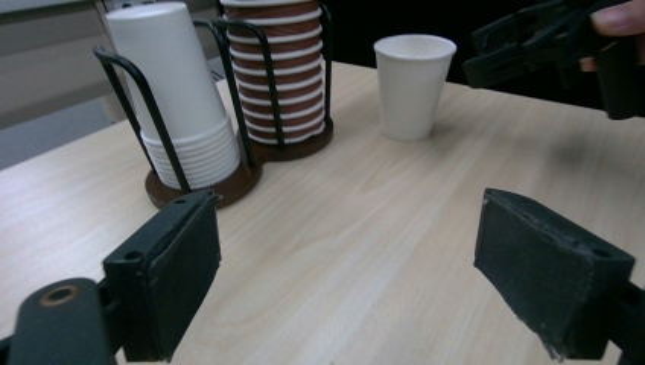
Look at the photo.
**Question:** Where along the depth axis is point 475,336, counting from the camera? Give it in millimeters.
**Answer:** 182 mm

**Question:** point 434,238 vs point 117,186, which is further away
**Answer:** point 117,186

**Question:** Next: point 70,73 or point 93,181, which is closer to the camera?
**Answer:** point 93,181

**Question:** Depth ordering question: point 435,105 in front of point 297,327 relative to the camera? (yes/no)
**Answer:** no

